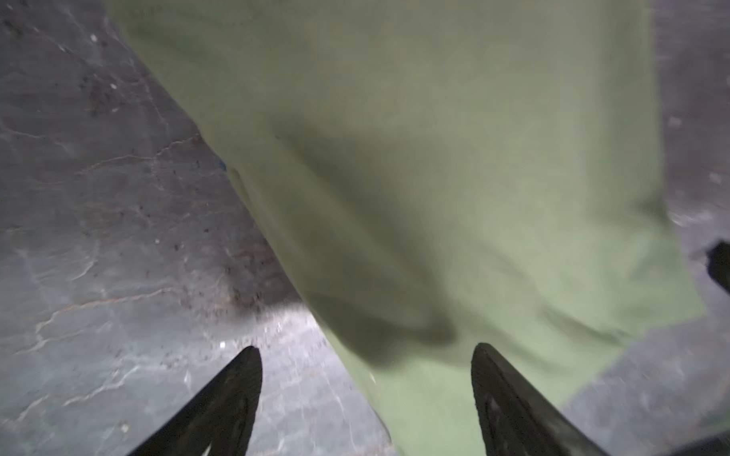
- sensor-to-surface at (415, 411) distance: 0.147 metres.
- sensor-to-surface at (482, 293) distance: 0.128 metres.
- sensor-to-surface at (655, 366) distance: 0.193 metres.
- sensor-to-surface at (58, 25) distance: 0.087 metres.
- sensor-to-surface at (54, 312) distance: 0.105 metres.
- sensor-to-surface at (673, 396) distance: 0.206 metres.
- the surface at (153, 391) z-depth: 0.120 metres.
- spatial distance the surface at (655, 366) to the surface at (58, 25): 0.360 metres.
